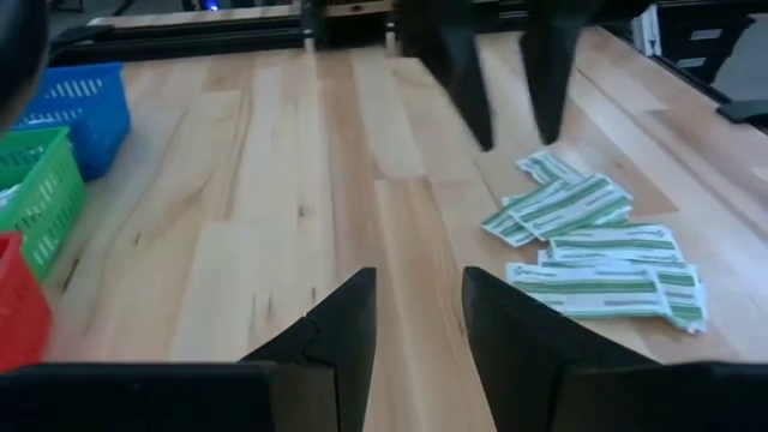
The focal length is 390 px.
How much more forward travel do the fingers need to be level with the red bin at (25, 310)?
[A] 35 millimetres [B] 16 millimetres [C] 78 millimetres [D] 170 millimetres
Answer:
[C] 78 millimetres
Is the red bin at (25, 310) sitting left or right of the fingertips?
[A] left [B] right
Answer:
[A] left
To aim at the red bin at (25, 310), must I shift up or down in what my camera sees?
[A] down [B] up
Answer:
[A] down
